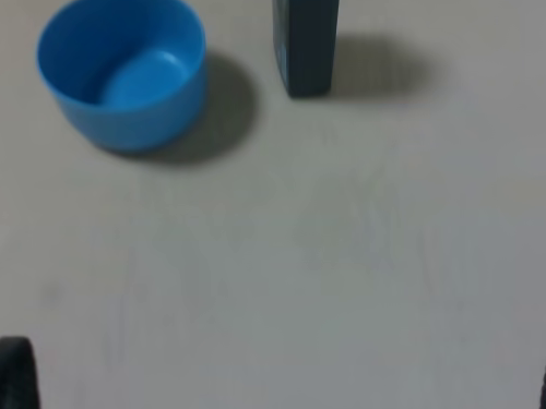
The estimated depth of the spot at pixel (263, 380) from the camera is 15.5 inches.
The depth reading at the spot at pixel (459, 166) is 18.5 inches.
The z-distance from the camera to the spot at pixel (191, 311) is 16.4 inches.
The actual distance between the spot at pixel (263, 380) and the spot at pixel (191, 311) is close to 2.5 inches.
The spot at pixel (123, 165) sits 18.6 inches from the camera.
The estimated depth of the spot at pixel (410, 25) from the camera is 21.3 inches.
